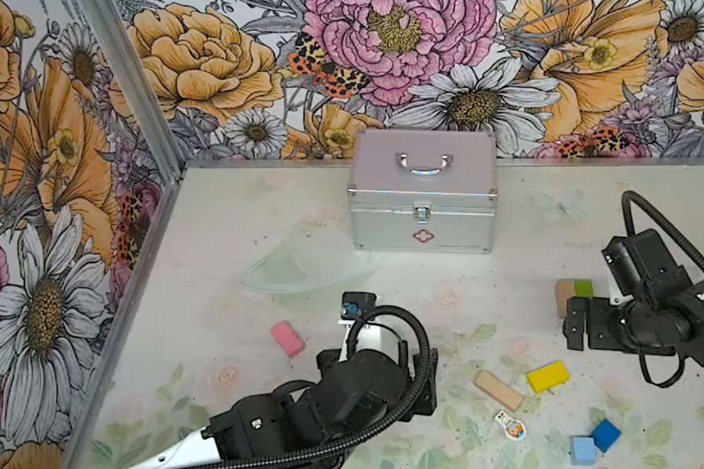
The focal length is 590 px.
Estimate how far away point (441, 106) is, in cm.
116.3
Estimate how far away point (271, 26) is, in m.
1.028
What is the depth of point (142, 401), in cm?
91.4
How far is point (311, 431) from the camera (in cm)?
53.7
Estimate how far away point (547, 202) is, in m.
1.171
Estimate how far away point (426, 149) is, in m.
1.024
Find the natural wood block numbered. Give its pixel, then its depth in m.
(503, 393), 0.913 m
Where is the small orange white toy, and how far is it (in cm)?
(515, 428), 87.0 cm
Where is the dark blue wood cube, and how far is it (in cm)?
(605, 434), 86.0 cm
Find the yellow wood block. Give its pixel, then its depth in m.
(553, 376), 0.936 m
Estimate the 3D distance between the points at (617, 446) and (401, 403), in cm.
49.0
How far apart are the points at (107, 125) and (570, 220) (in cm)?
86.4
